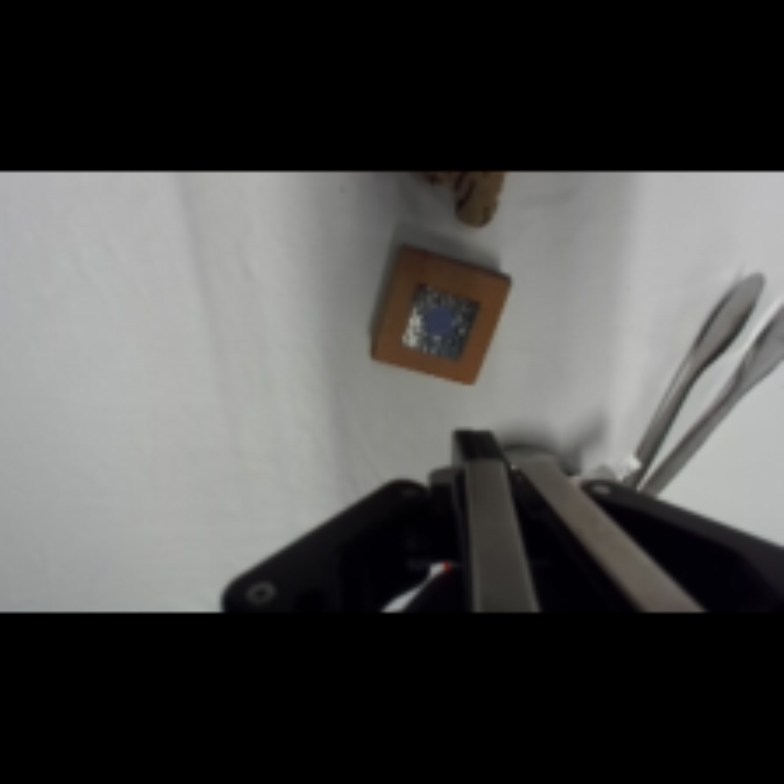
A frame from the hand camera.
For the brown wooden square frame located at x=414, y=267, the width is 0.088 m.
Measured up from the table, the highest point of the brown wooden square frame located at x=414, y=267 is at 0.037 m.
